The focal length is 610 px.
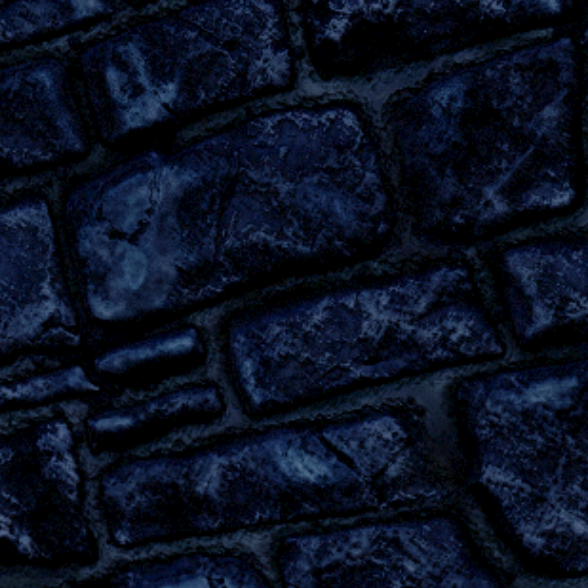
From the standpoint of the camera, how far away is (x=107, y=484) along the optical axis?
7.77 feet

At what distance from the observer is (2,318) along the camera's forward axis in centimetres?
219

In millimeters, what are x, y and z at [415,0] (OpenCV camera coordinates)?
(401, -981, 1977)

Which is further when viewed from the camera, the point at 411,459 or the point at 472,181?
the point at 411,459

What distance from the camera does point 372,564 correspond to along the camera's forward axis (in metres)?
2.49

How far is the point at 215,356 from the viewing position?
226 centimetres

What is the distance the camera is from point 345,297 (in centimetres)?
222

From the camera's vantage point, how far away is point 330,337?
2.26 meters

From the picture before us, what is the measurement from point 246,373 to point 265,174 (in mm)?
735

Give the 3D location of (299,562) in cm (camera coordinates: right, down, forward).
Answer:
(0, 100, 248)

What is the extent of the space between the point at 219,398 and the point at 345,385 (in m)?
0.46

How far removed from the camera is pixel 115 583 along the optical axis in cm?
247

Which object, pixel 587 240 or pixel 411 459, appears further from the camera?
pixel 411 459

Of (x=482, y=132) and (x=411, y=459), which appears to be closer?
(x=482, y=132)

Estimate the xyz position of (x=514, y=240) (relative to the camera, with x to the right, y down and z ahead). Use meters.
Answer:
(0.75, -0.20, 2.20)

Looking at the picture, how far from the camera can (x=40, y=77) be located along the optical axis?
1974mm

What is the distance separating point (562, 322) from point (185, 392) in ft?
4.47

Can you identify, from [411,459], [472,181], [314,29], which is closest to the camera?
[314,29]

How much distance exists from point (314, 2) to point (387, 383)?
1.36m

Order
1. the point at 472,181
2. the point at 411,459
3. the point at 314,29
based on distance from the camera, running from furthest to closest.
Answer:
the point at 411,459 → the point at 472,181 → the point at 314,29

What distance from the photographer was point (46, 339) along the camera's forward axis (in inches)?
87.1

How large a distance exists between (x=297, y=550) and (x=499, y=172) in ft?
5.19

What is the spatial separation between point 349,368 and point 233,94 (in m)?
1.06
